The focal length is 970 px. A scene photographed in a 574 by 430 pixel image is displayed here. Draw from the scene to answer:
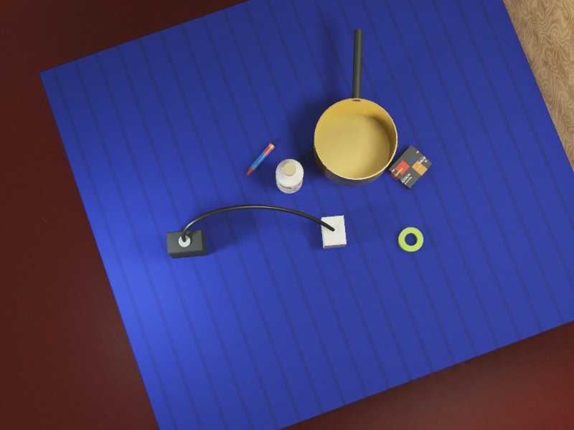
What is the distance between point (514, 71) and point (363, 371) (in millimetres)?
852

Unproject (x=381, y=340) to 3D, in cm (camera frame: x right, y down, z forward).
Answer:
(23.0, 30.7, 237.1)

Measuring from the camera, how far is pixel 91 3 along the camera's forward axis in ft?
10.91

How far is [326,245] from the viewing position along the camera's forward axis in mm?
2344

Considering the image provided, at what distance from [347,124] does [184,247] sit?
525 mm

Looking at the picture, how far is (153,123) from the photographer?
2.45m

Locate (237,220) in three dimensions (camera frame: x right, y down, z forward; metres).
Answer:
(-0.124, 0.013, 2.412)

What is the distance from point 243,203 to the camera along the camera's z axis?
2.42m

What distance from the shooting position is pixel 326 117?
2.40 meters

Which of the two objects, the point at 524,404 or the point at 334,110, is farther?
the point at 524,404

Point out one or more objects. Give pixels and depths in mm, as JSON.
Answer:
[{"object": "box", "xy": [410, 167], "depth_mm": 2405}]

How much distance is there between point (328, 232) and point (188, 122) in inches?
17.91

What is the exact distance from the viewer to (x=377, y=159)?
243.3cm

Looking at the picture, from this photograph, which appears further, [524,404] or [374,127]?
[524,404]

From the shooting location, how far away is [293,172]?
2.28 m

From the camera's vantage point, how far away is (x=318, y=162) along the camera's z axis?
7.784 feet

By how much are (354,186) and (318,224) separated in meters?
0.13
